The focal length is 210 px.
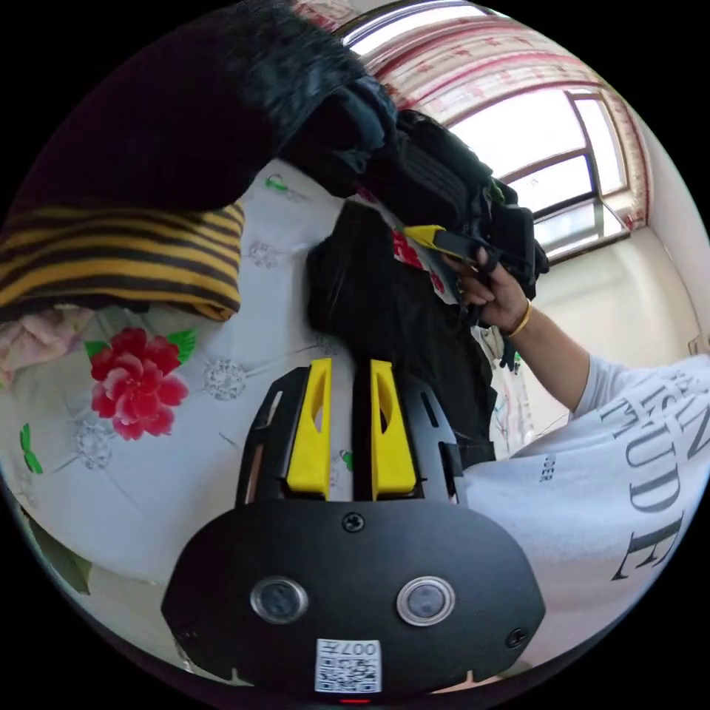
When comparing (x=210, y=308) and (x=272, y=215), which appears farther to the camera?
(x=272, y=215)

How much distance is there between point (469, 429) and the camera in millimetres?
507

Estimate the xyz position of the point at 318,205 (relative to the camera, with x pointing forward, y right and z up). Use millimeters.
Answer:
(327, -74, 294)

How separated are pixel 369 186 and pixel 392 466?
70.8 cm

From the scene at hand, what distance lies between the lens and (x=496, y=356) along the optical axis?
1.058 meters

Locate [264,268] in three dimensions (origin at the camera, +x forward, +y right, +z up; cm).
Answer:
(22.3, -11.2, 11.1)

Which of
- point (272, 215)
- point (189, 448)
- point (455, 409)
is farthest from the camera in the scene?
point (455, 409)

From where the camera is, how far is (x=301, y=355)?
23.2 cm

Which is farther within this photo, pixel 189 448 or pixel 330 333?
pixel 330 333

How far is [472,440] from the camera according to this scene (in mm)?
502

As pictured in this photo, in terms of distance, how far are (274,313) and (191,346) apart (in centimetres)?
9.6

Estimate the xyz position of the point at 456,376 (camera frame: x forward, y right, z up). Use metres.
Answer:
(0.515, 0.265, -0.041)

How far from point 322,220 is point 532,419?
2.580 meters

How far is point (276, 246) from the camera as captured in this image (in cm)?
24.2

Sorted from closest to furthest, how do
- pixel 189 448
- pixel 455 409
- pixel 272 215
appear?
pixel 189 448 → pixel 272 215 → pixel 455 409

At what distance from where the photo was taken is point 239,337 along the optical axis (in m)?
0.187

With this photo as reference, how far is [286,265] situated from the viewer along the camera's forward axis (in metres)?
0.248

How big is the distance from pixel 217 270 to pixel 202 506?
0.193m

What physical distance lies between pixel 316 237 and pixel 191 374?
0.274 m

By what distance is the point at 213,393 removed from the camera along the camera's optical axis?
157 millimetres

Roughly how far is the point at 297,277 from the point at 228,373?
0.153m

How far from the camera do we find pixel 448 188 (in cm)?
44.2
